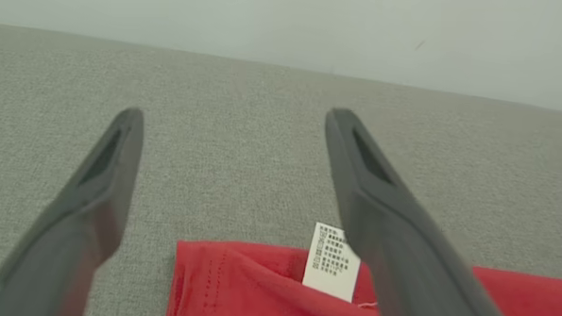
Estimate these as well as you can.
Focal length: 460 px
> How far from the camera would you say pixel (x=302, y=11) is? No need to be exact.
The depth of pixel (x=302, y=11) is 63 cm.
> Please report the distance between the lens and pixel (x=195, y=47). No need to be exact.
The distance between the lens and pixel (x=195, y=47) is 64 cm.
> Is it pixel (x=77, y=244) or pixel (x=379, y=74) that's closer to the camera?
For pixel (x=77, y=244) versus pixel (x=379, y=74), closer to the camera is pixel (x=77, y=244).
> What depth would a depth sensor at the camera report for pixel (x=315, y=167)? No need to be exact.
Pixel (x=315, y=167) sits 34 cm from the camera.
